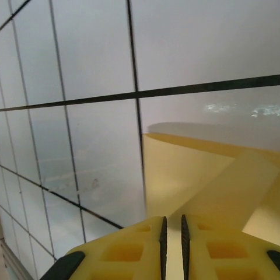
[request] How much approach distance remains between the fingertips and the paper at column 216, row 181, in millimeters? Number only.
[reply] 24
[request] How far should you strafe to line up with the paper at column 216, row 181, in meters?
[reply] right by 0.021
